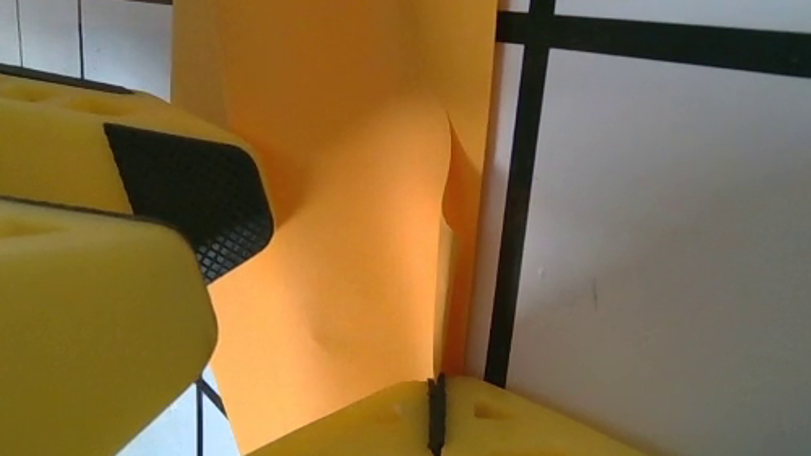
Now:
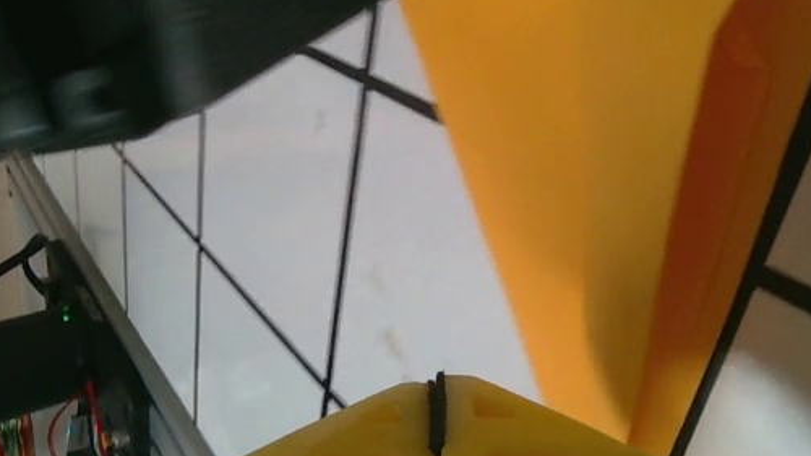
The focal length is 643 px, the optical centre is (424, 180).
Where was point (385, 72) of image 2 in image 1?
[210, 380]
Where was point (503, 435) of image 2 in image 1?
on the gripper
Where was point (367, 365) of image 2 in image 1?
out of view
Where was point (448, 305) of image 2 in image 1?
out of view
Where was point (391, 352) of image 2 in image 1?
out of view
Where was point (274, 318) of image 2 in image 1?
out of view
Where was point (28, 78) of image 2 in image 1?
out of view
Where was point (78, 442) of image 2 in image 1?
out of view
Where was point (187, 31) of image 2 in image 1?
out of view
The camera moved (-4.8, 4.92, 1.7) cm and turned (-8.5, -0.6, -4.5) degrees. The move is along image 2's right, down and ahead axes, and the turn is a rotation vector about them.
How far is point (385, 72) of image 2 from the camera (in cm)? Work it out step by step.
In image 1: (210, 380)
Lens distortion: small
Without the rotation = (210, 380) rotated by (8.5, 0.6, 4.5) degrees = (213, 263)
Parallax in y = 263 - 72 = 191 px
Pixels from centre = 263 - 180 = 83 px
Depth = (focal length · move down - pixels from centre · move ahead) / parallax = (643 · 4.92 - 83 · 1.7) / 191 = (3163.56 - 141.1) / 191 = 3022.46 / 191 = 15.8 cm
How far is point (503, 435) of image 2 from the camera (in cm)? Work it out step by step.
In image 1: it moves with the camera, so can't triangulate
Depth ≈ 7.3 cm
